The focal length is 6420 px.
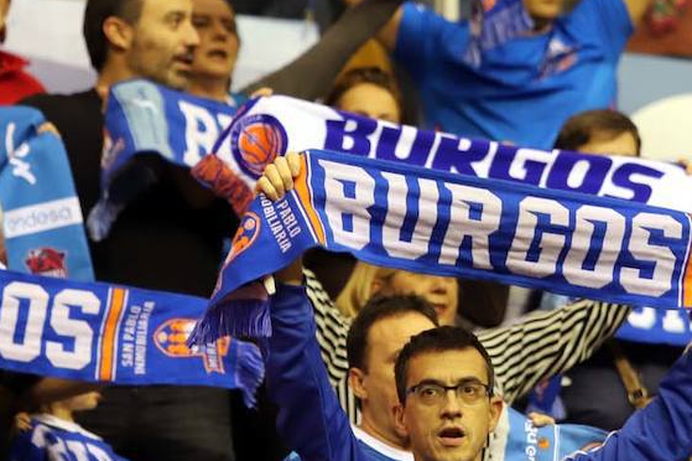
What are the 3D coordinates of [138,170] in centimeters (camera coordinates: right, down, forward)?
(-56, -16, 1715)

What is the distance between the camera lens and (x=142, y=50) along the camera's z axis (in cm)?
1793

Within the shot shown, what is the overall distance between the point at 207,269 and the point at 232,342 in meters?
2.38

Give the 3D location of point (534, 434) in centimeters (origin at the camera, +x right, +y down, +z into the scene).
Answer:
(46, 49, 1553)

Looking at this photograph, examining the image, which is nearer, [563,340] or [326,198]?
[326,198]

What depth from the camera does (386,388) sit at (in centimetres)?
1450

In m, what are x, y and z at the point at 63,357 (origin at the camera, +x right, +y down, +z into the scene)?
(-0.68, 0.31, 15.58)

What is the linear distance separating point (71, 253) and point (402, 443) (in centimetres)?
220

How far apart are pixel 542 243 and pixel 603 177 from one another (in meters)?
1.42

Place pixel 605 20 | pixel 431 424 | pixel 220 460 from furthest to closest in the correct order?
pixel 605 20 → pixel 220 460 → pixel 431 424

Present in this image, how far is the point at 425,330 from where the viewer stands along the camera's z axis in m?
14.1

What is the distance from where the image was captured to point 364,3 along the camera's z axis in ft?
65.4

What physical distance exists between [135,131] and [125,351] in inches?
56.4

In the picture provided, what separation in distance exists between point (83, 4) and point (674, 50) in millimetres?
2146

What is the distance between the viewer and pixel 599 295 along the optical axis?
48.1 ft

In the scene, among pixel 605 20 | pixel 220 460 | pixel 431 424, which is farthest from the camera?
pixel 605 20

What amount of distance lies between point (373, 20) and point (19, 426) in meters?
4.23

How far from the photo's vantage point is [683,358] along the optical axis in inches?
553

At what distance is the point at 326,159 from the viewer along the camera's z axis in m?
14.0

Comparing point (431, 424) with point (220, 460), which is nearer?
point (431, 424)

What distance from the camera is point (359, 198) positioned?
46.1 feet

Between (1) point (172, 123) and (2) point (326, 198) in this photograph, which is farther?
(1) point (172, 123)

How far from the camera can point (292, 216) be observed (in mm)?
13326
